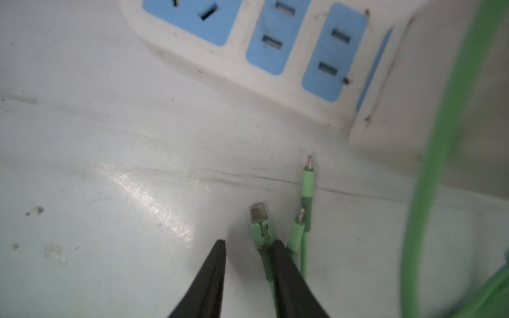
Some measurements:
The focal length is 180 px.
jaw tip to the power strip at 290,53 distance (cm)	9
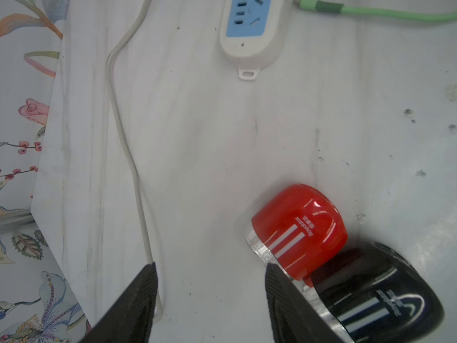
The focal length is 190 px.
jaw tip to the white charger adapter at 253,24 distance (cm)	17
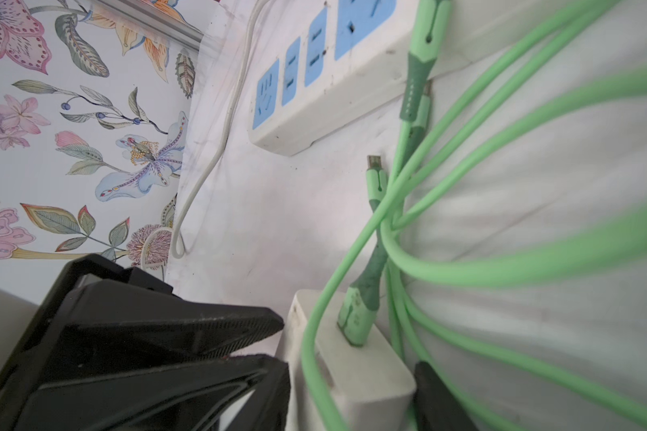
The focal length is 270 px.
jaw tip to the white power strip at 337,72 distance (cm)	11
